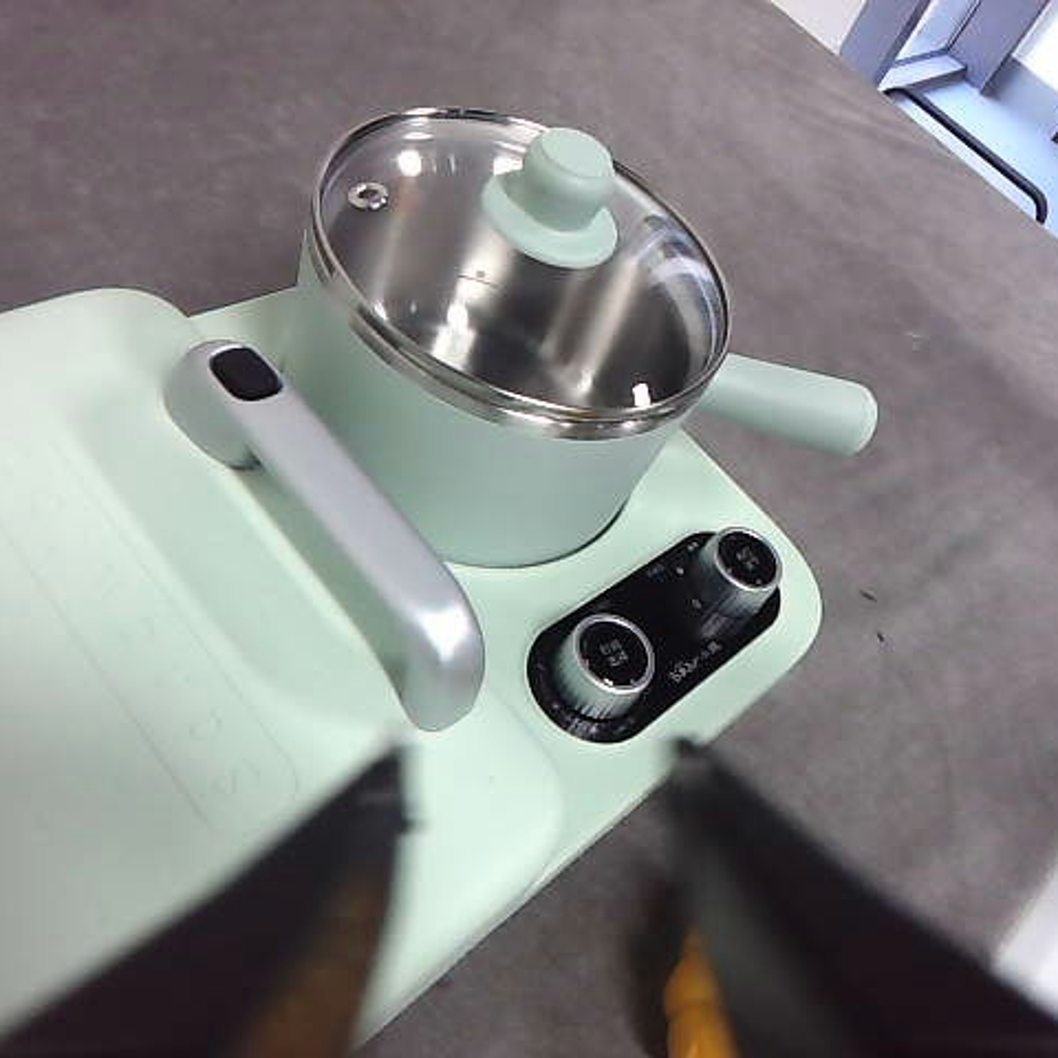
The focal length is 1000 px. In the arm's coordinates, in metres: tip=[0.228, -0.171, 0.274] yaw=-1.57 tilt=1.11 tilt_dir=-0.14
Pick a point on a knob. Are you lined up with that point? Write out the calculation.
Knob: pixel (567, 181)
Spot straight below the gripper: below the image
Gap right in the image ≈ 0.023 m
Gap up in the image ≈ 0.241 m
Image right, in the arm's axes = (cos(yaw), sin(yaw)) = (cos(-1.57), sin(-1.57)) = (0.001, -1.000)
Image up, in the arm's axes = (-sin(yaw), cos(yaw)) = (1.000, 0.001)
Move = gap right * image right + gap up * image up = 0.023 * (0.001, -1.000) + 0.241 * (1.000, 0.001) = (0.241, -0.023) m
Goal = tip + move = (0.228, -0.171) + (0.241, -0.023) = (0.469, -0.194) m
Length of the move = sqrt(0.241^2 + (-0.023)^2) = 0.242 m
Lined up (within 0.02 m)? 0.242 >= 0.02, so no
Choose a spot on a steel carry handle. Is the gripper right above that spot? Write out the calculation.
Steel carry handle: pixel (351, 519)
Spot straight below the gripper: below the image
Gap right in the image ≈ -0.026 m
Gap up in the image ≈ 0.137 m
Image right, in the arm's axes = (cos(yaw), sin(yaw)) = (cos(-1.57), sin(-1.57)) = (0.001, -1.000)
Image up, in the arm's axes = (-sin(yaw), cos(yaw)) = (1.000, 0.001)
Move = gap right * image right + gap up * image up = -0.026 * (0.001, -1.000) + 0.137 * (1.000, 0.001) = (0.137, 0.026) m
Goal = tip + move = (0.228, -0.171) + (0.137, 0.026) = (0.365, -0.145) m
Length of the move = sqrt(0.137^2 + 0.026^2) = 0.139 m
Lined up (within 0.02 m)? 0.139 >= 0.02, so no
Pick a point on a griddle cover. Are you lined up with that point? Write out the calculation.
Griddle cover: pixel (18, 664)
Spot straight below the gripper: below the image
Gap right in the image ≈ -0.106 m
Gap up in the image ≈ 0.095 m
Image right, in the arm's axes = (cos(yaw), sin(yaw)) = (cos(-1.57), sin(-1.57)) = (0.001, -1.000)
Image up, in the arm's axes = (-sin(yaw), cos(yaw)) = (1.000, 0.001)
Move = gap right * image right + gap up * image up = -0.106 * (0.001, -1.000) + 0.095 * (1.000, 0.001) = (0.095, 0.106) m
Goal = tip + move = (0.228, -0.171) + (0.095, 0.106) = (0.323, -0.065) m
Length of the move = sqrt(0.095^2 + 0.106^2) = 0.142 m
Lined up (within 0.02 m)? 0.142 >= 0.02, so no
